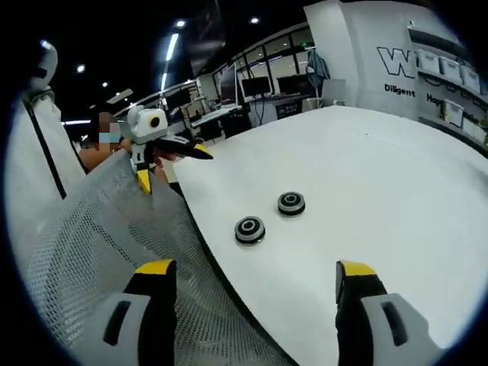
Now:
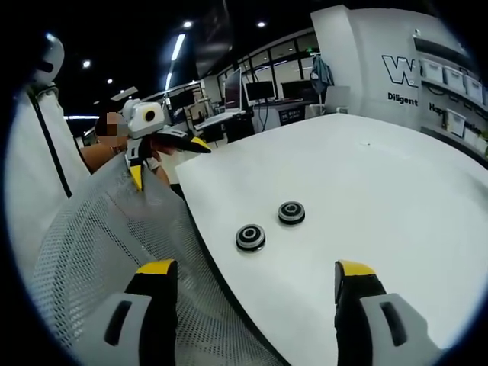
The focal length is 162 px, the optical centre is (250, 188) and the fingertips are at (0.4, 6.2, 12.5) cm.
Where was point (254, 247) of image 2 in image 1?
[254, 239]
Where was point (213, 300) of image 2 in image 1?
[213, 296]
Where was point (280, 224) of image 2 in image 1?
[280, 215]
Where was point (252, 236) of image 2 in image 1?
[251, 228]
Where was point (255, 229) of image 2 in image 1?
[254, 221]
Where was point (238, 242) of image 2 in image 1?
[237, 234]
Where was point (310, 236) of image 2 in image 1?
[310, 227]
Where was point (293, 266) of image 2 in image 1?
[294, 258]
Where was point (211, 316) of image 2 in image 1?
[213, 314]
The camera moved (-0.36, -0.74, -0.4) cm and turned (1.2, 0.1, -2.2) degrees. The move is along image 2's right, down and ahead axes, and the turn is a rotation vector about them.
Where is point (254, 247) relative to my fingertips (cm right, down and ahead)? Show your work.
Same point in image 1: (254, 239)
Lens distortion: small
Without the rotation = (254, 239) rotated by (-1.2, -0.1, 2.2) degrees = (252, 243)
Disparity in y = 243 - 247 = -4 px, too small to triangulate
Depth ≈ 21.2 cm
Right of the camera ≈ 0.5 cm
Down from the camera ≈ 8.1 cm
Offset = (right, down, depth) - fingertips = (0.5, 8.1, 21.2) - (0.4, 6.2, 12.5) = (0.1, 1.9, 8.7) cm
If I closed now, would that point be between the fingertips? no
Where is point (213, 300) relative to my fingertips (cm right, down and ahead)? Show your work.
Same point in image 1: (213, 296)
Lens distortion: too large to triangulate
Depth ≈ 16.3 cm
Right of the camera ≈ -4.7 cm
Down from the camera ≈ 14.1 cm
Offset = (right, down, depth) - fingertips = (-4.7, 14.1, 16.3) - (0.4, 6.2, 12.5) = (-5.1, 7.9, 3.8) cm
If I closed now, would that point be between the fingertips? no
